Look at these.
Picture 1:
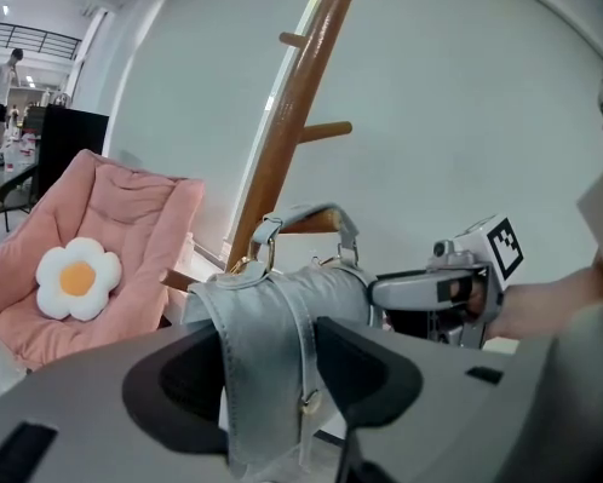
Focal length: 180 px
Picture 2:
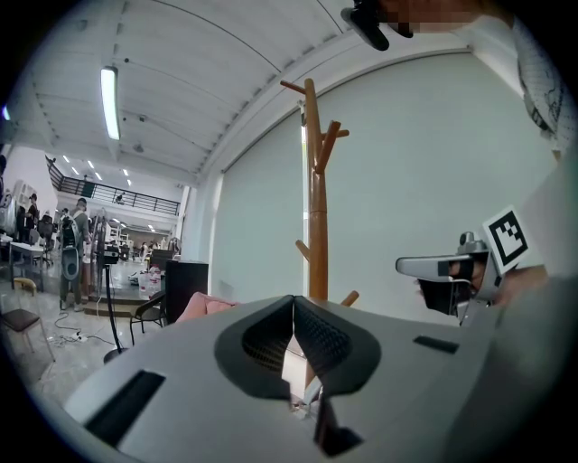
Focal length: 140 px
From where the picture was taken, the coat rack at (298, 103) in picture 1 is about 148 millimetres away.
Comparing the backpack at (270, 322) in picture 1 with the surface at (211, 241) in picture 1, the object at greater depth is the surface at (211, 241) in picture 1.
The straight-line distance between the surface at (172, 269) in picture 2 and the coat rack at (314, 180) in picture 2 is 1363 millimetres.
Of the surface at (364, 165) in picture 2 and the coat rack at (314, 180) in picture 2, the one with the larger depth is the surface at (364, 165) in picture 2.
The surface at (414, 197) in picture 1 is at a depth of 549 millimetres.
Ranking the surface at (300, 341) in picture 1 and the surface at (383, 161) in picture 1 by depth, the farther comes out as the surface at (383, 161) in picture 1.
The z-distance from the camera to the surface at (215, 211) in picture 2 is 2086 millimetres.
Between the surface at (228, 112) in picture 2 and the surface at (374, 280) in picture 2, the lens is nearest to the surface at (374, 280) in picture 2.
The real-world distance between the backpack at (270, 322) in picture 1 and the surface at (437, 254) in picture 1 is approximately 228 millimetres.
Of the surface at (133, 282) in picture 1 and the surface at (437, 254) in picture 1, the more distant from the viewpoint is the surface at (133, 282) in picture 1.
